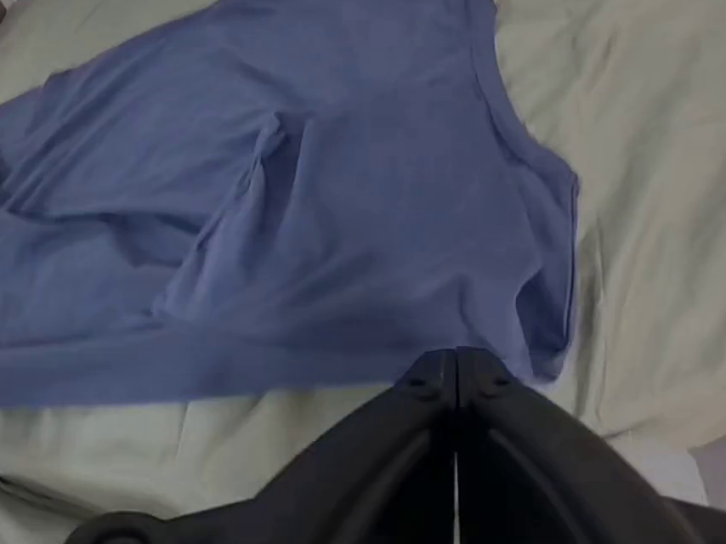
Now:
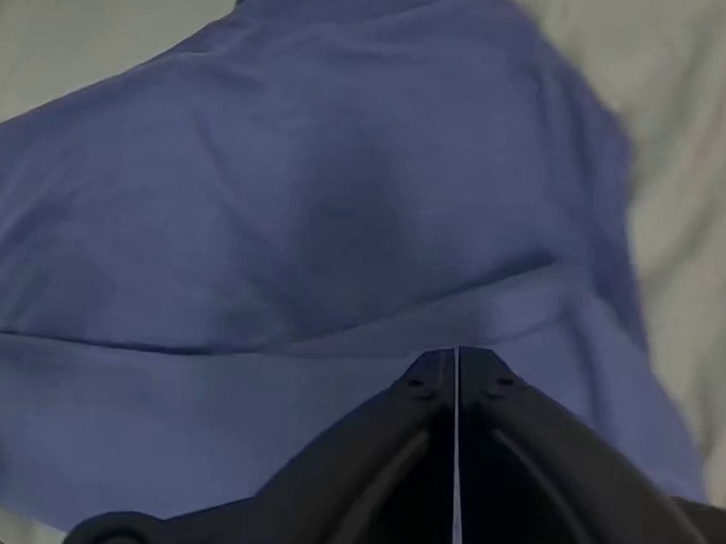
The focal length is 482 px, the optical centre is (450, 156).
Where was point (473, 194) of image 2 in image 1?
[418, 117]
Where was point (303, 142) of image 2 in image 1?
[291, 100]
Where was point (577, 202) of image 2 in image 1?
[496, 116]
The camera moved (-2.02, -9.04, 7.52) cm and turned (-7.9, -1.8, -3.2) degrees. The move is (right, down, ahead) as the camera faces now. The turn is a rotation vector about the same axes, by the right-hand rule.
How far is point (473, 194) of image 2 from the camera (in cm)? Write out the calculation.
In image 1: (418, 117)
Lens distortion: small
Without the rotation = (418, 117) rotated by (7.9, 1.8, 3.2) degrees = (437, 48)
Disparity in y = 48 − 194 = -146 px
Pixels from centre = 48 − 156 = -108 px
Depth = (focal length × move down − pixels from centre × move ahead) / disparity = (482 × (-9.04) − (-108) × 7.52) / (-146) = (-4357.28 − (-812.16)) / (-146) = -3545.12 / (-146) = 24.3 cm
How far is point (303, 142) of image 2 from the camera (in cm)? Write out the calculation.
In image 1: (291, 100)
Lens distortion: small
Without the rotation = (291, 100) rotated by (7.9, 1.8, 3.2) degrees = (309, 23)
Disparity in y = 23 − 142 = -119 px
Pixels from centre = 23 − 156 = -133 px
Depth = (focal length × move down − pixels from centre × move ahead) / disparity = (482 × (-9.04) − (-133) × 7.52) / (-119) = (-4357.28 − (-1000.16)) / (-119) = -3357.12 / (-119) = 28.2 cm
